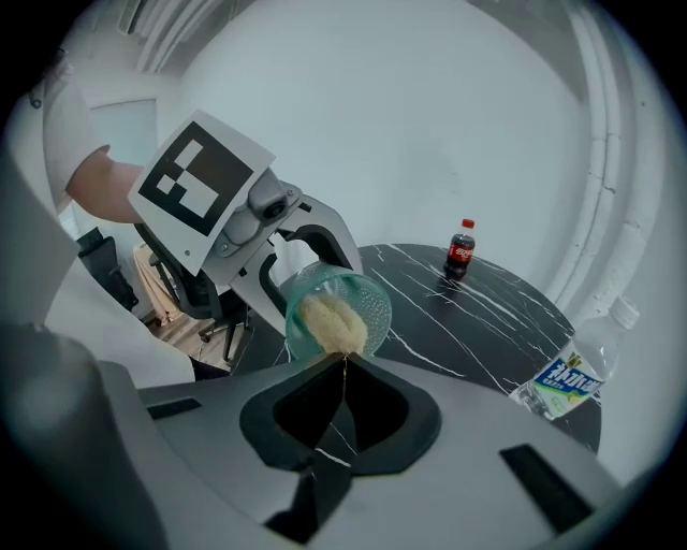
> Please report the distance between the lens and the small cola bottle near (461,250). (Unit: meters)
0.341 m
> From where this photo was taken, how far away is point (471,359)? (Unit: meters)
0.208 m
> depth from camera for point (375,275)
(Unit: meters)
0.429 m
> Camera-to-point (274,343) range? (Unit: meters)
0.256 m
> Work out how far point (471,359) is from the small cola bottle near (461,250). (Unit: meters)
0.248 m
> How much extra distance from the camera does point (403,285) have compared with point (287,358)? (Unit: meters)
0.154 m
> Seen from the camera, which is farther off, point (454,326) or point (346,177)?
point (346,177)
